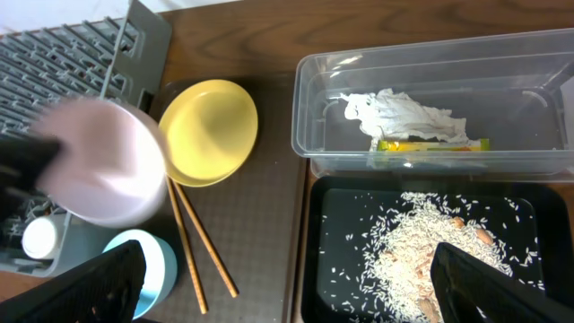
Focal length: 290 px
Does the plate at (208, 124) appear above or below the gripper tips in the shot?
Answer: Above
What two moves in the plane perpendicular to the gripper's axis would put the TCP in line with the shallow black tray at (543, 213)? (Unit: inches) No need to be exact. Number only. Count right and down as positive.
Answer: +12, +5
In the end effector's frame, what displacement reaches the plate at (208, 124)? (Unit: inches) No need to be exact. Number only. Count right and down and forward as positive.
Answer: -5, +3, +16
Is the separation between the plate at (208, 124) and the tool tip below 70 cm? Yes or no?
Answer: Yes
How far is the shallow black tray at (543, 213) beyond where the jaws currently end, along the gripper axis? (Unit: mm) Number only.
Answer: 203
